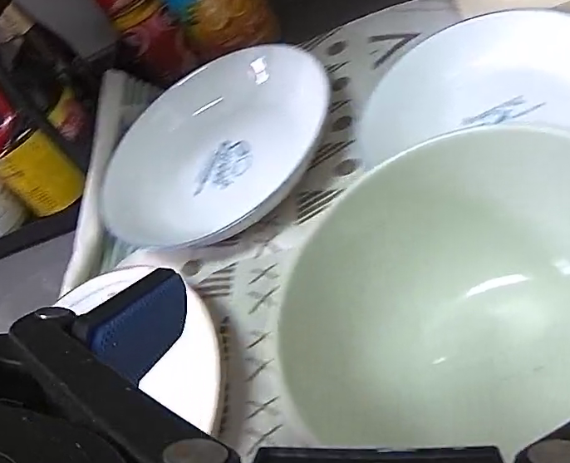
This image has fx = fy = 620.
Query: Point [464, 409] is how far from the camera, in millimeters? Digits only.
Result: 258
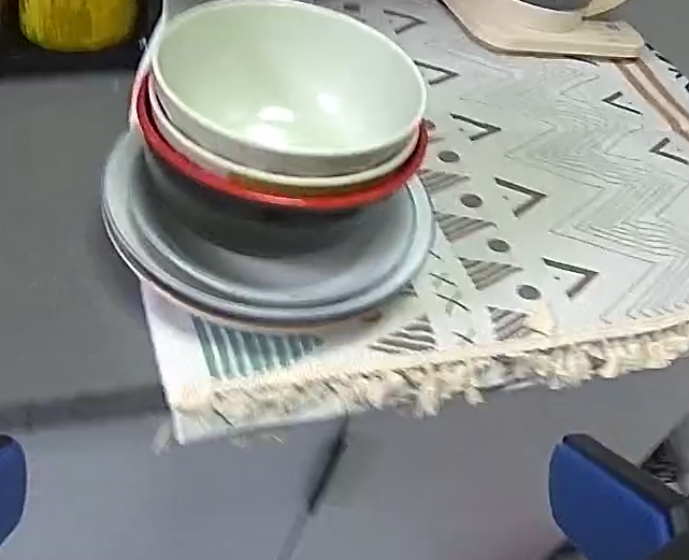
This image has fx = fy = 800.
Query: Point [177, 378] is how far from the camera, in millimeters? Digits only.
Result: 417
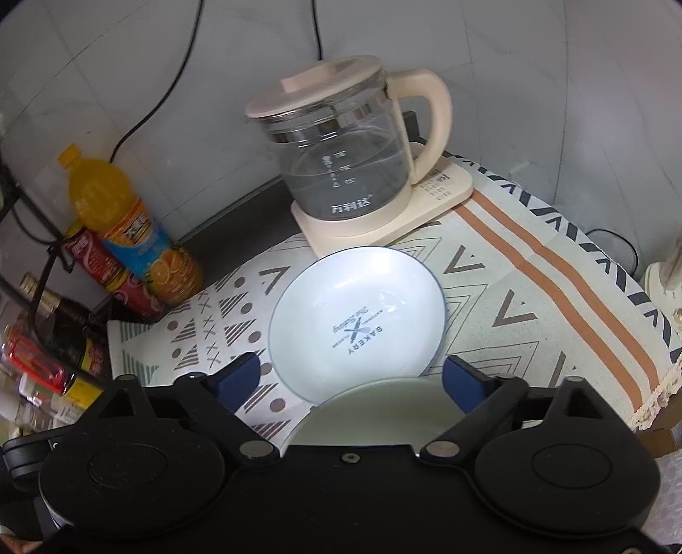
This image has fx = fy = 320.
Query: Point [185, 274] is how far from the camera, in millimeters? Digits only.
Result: 403
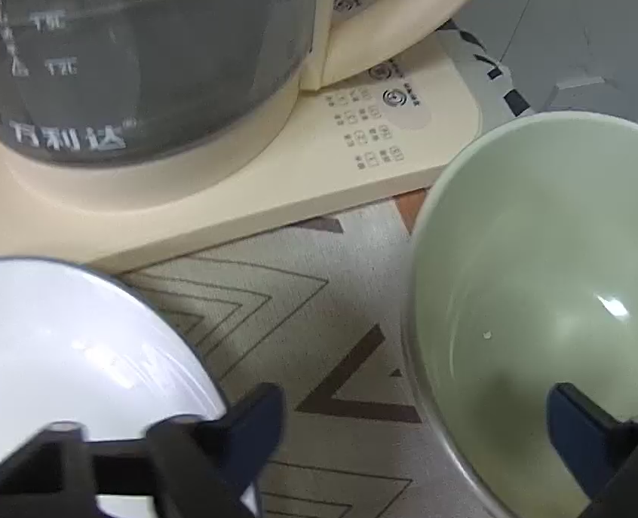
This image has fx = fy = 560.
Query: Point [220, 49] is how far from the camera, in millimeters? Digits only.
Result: 153
